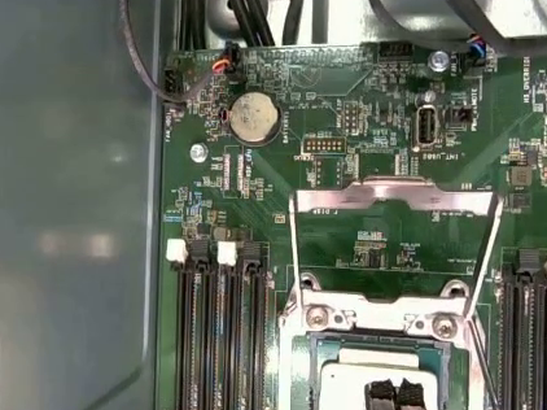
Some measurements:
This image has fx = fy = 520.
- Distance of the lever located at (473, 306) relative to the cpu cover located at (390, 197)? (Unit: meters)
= 0.049
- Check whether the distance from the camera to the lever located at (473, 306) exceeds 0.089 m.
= Yes
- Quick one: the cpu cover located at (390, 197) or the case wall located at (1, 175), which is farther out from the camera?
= cpu cover
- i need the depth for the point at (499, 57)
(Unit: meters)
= 0.199
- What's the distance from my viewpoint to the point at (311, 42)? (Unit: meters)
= 0.221
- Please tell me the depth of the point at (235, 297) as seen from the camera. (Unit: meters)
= 0.208
